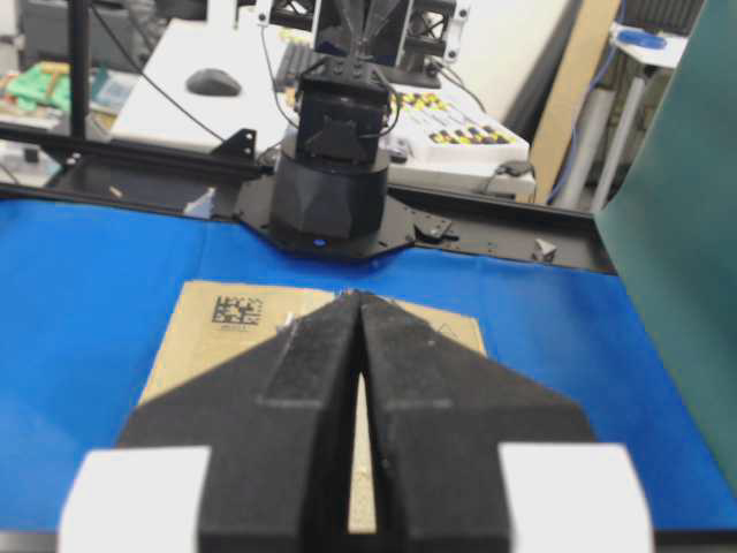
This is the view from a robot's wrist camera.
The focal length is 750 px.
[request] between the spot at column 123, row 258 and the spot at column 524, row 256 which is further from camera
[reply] spot at column 524, row 256
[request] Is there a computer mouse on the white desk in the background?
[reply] Yes, a dark one.
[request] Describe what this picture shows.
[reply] A dark gripper with two jaws reaches over a flat piece of cardboard on a blue surface, with black robotic equipment and a cluttered white desk behind it.
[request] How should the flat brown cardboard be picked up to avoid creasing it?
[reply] Gently by its edges, without bending it.
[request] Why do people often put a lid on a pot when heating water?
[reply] A lid keeps the heat in, so the water boils sooner.
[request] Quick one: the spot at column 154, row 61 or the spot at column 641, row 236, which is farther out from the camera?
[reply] spot at column 154, row 61
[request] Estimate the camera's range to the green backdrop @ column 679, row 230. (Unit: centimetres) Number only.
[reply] 75.5
